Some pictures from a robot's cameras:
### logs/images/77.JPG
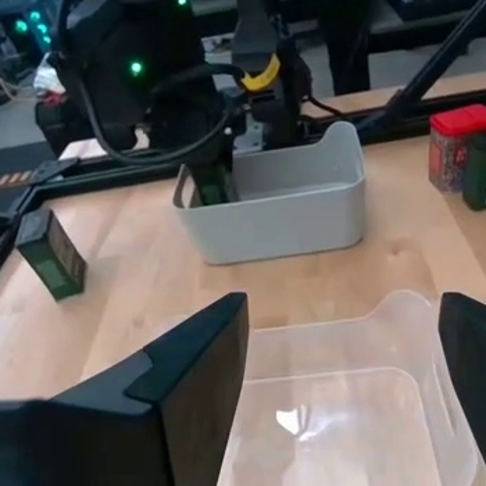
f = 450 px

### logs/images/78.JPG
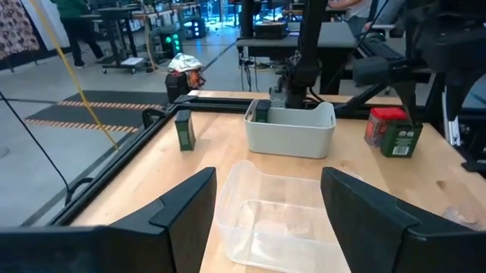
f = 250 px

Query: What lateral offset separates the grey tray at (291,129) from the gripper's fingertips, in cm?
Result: Right by 8.3 centimeters
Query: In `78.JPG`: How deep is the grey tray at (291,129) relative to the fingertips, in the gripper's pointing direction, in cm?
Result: 38.7 centimeters
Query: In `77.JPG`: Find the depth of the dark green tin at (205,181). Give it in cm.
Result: 48.0 centimeters
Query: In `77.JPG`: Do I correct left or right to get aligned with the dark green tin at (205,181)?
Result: Left
